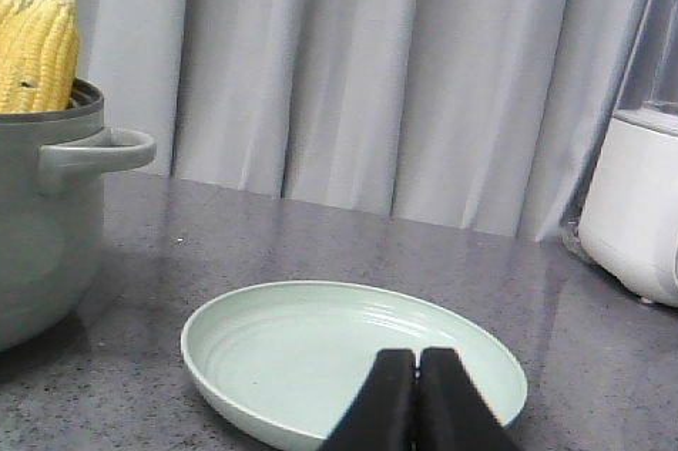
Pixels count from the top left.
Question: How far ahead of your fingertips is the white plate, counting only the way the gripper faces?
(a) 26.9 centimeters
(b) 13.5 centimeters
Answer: (a)

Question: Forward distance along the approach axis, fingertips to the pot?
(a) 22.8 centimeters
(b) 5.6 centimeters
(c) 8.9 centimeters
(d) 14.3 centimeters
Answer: (a)

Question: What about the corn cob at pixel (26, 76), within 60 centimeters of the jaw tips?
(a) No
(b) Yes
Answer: (b)

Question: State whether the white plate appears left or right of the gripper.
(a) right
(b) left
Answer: (b)

